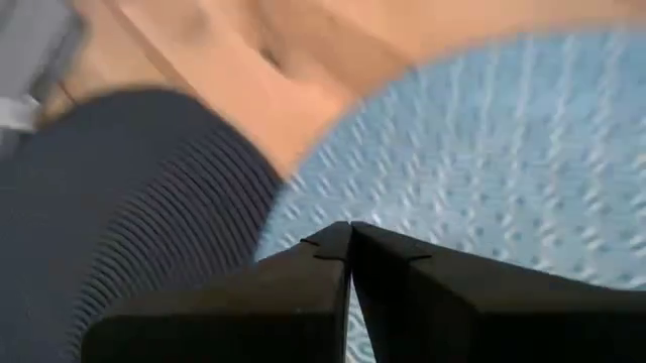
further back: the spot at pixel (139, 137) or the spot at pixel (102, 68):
the spot at pixel (102, 68)
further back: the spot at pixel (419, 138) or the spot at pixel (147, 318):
the spot at pixel (419, 138)
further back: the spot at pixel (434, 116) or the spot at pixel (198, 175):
the spot at pixel (198, 175)
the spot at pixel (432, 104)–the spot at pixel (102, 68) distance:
263 millimeters
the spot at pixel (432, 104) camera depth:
135 millimeters
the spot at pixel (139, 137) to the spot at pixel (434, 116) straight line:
193 millimeters
